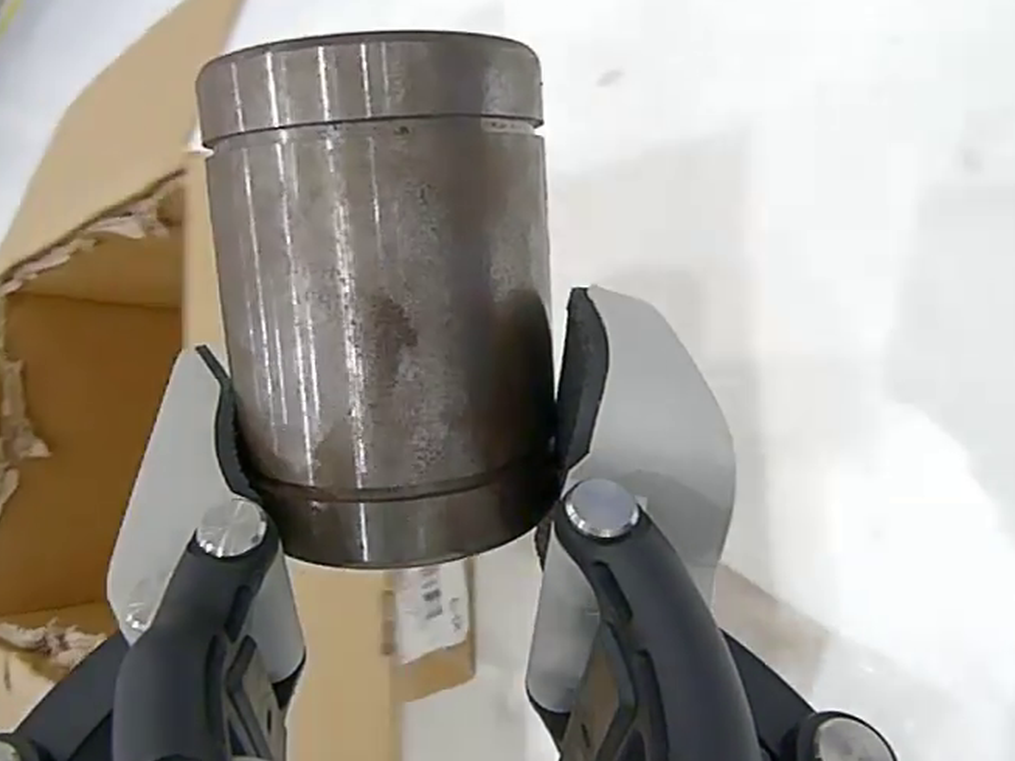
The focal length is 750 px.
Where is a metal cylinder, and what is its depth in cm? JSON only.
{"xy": [371, 263], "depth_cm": 9.8}
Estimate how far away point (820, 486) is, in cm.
27.2
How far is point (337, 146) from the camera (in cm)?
9.5
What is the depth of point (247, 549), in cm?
8.9
